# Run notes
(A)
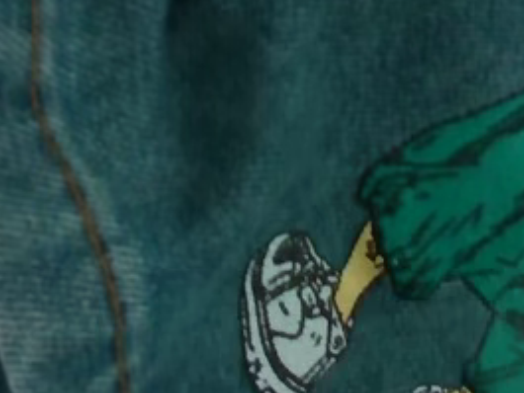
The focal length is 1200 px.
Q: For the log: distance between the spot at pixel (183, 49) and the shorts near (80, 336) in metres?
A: Roughly 0.041 m in a straight line.
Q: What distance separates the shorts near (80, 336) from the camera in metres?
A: Around 0.159 m.
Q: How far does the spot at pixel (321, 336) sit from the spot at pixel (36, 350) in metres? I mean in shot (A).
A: I get 0.045 m.
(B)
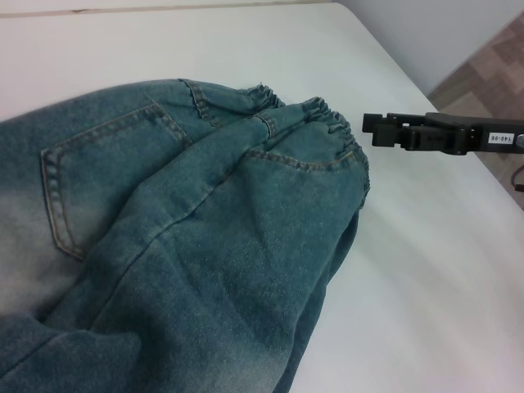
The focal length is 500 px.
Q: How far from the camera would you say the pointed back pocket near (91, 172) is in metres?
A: Around 0.312 m.
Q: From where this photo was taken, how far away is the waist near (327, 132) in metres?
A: I'd say 0.397 m.
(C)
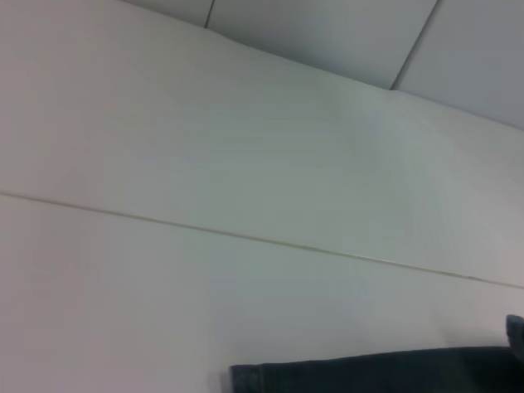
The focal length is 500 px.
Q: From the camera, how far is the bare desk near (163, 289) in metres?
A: It's roughly 0.318 m from the lens.
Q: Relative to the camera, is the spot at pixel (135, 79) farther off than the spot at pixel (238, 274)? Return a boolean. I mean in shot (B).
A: True
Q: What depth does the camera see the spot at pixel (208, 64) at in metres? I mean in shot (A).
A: It's 0.163 m away.
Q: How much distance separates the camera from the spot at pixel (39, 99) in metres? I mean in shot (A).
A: 0.152 m.
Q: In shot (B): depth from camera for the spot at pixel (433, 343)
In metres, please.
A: Estimated at 0.419 m.
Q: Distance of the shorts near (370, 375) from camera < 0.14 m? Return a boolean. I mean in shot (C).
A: False
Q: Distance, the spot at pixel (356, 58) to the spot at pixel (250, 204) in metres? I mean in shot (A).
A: Around 0.026 m, point to point.
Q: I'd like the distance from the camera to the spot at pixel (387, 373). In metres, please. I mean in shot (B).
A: Approximately 0.370 m.
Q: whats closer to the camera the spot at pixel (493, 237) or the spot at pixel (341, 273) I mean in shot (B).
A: The spot at pixel (341, 273), I think.
